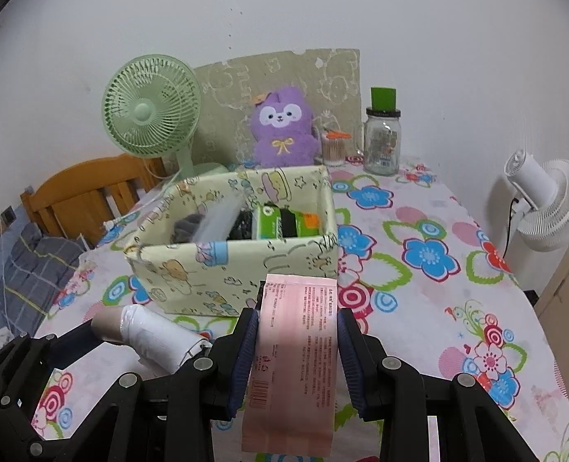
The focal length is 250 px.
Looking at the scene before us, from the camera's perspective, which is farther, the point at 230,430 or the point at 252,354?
the point at 230,430

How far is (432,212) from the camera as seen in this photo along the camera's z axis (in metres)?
0.37

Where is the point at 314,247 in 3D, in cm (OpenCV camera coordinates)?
(2.2, 1.2, 18.5)

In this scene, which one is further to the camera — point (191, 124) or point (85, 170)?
point (85, 170)

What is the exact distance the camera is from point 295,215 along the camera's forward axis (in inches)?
10.99

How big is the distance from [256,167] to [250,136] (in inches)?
3.58

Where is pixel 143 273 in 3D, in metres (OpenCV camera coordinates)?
(-0.138, 0.039, 0.218)

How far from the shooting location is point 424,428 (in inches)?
1.66

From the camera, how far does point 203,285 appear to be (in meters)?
0.21

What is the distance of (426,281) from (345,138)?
347 mm

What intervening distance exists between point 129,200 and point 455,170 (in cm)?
101.6

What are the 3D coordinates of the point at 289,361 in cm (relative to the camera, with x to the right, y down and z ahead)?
(0.2, 5.8, 10.4)

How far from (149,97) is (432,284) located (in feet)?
1.73

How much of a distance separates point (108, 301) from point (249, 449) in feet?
1.04

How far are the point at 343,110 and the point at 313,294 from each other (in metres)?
0.56

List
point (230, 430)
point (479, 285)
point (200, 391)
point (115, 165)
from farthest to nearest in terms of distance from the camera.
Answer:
point (115, 165), point (479, 285), point (230, 430), point (200, 391)

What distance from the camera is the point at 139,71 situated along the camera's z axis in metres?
0.34

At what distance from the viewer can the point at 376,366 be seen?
0.07 meters

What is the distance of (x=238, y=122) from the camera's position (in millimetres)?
610

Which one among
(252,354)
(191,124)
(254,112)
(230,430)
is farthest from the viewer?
(254,112)

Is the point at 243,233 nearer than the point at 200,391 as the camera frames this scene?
No

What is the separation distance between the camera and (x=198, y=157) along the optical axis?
2.213 ft

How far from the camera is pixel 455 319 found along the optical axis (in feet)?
0.68
